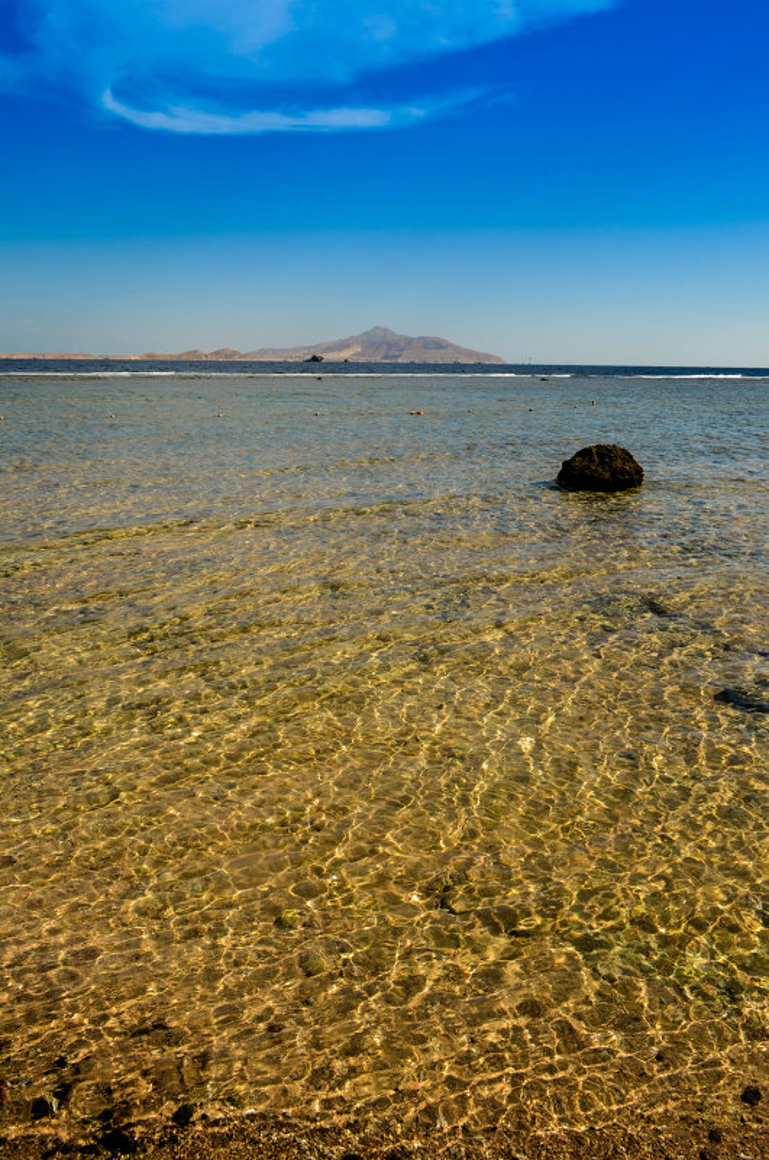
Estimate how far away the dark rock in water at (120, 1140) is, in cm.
327.3
